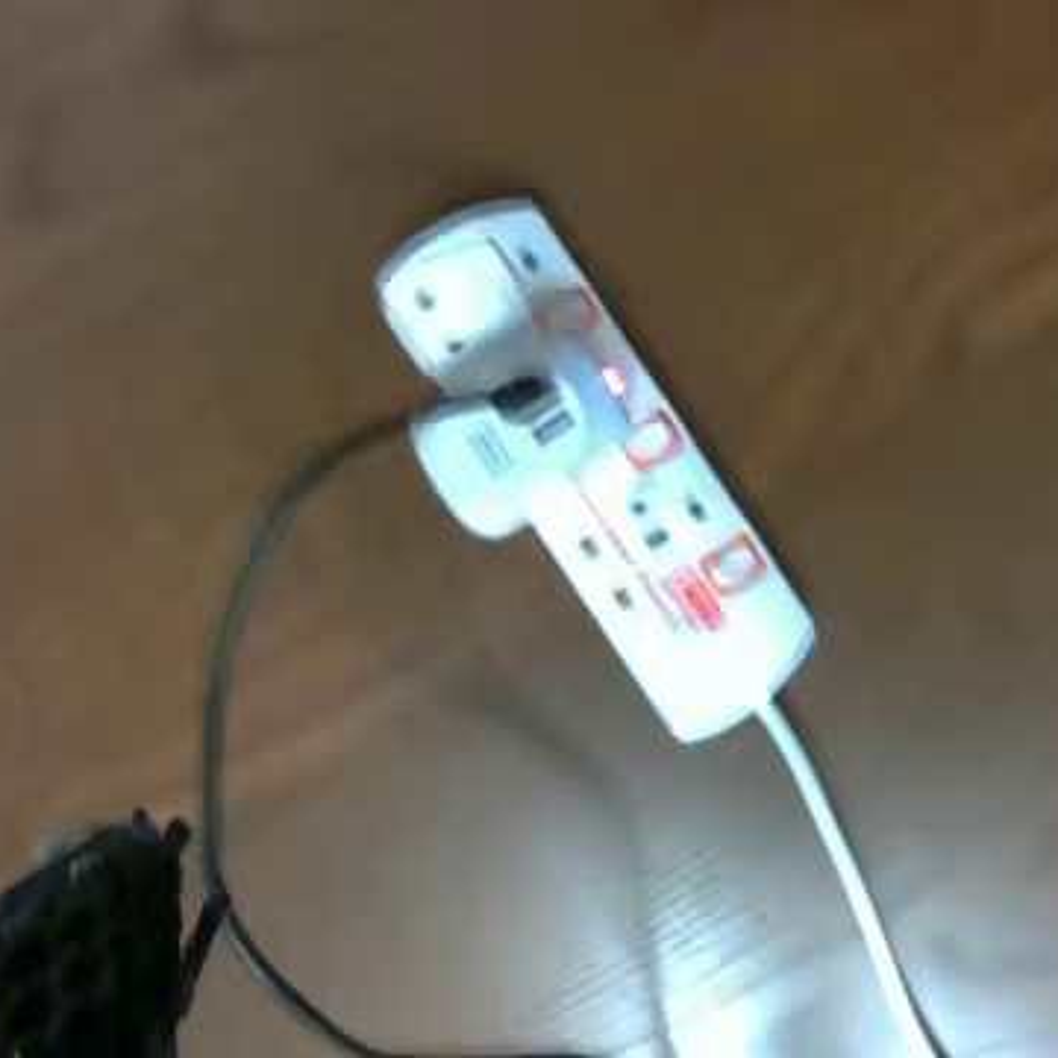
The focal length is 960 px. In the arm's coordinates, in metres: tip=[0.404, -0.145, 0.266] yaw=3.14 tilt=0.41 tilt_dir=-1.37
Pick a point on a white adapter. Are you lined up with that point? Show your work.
White adapter: at (589, 468)
Going straight down, the gripper lands at: (682, 603)
Gap right in the image ≈ -0.031 m
Gap up in the image ≈ 0.048 m
Image right, in the arm's axes = (cos(yaw), sin(yaw)) = (cos(3.14), sin(3.14)) = (-1.000, 0.002)
Image up, in the arm's axes = (-sin(yaw), cos(yaw)) = (-0.002, -1.000)
Move = gap right × image right + gap up × image up = -0.031 × (-1.000, 0.002) + 0.048 × (-0.002, -1.000) = (0.031, -0.048) m
Target = tip + move = (0.404, -0.145) + (0.031, -0.048) = (0.435, -0.193) m
Distance to move = √(0.031² + (-0.048)²) = 0.057 m
Lined up (within 0.02 m)? 0.057 ≥ 0.02, so no
